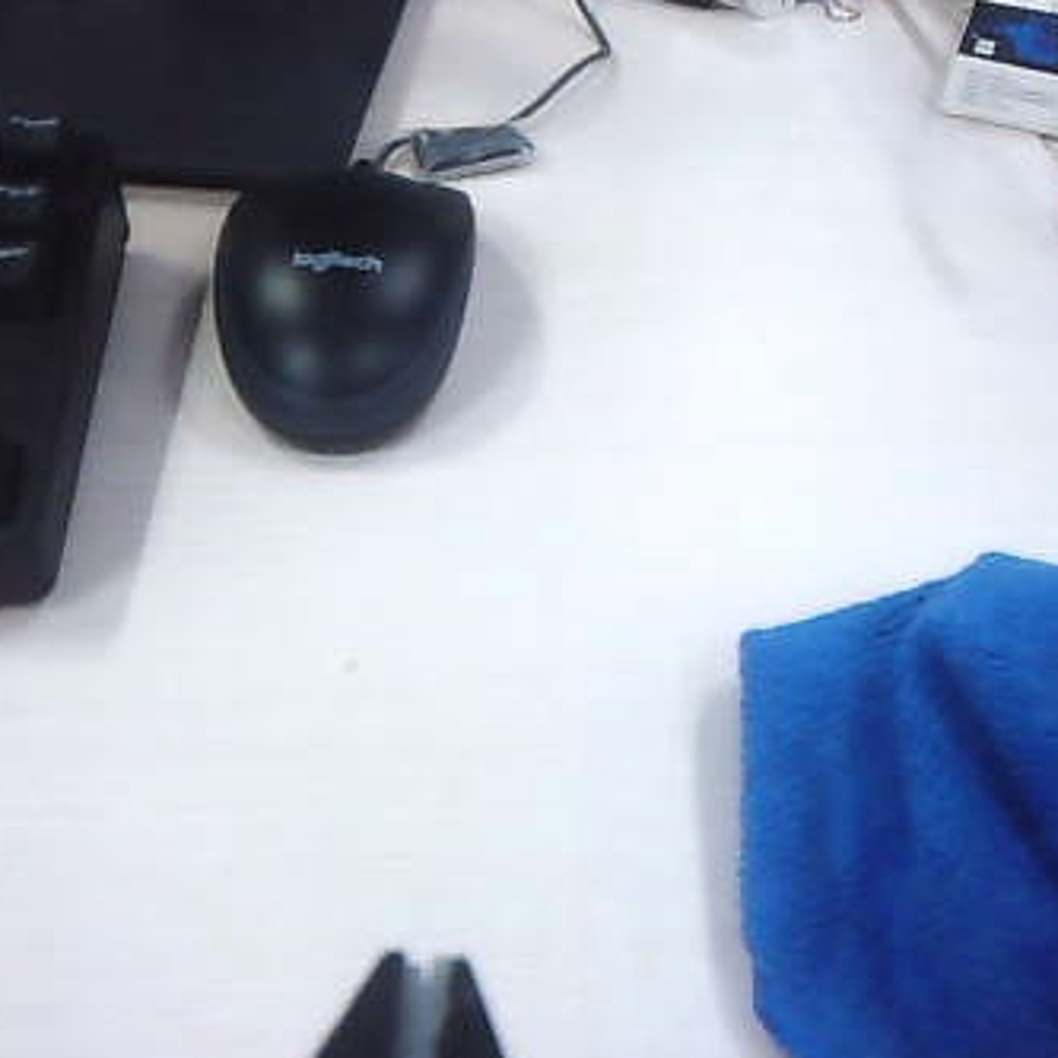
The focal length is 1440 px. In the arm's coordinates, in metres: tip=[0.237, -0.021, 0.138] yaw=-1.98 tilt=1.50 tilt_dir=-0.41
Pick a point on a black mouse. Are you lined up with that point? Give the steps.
Black mouse: at (347, 300)
Going straight down, the gripper lands: below the picture
Error right in the picture ≈ -0.039 m
Error up in the picture ≈ 0.223 m
Picture right, in the arm's axes = (cos(yaw), sin(yaw)) = (cos(-1.98), sin(-1.98)) = (-0.398, -0.917)
Picture up, in the arm's axes = (-sin(yaw), cos(yaw)) = (0.917, -0.398)
Move = error right × picture right + error up × picture up = -0.039 × (-0.398, -0.917) + 0.223 × (0.917, -0.398) = (0.220, -0.053) m
Target = tip + move = (0.237, -0.021) + (0.220, -0.053) = (0.457, -0.074) m
Distance to move = √(0.220² + (-0.053)²) = 0.226 m
Lined up (within 0.02 m)? 0.226 ≥ 0.02, so no
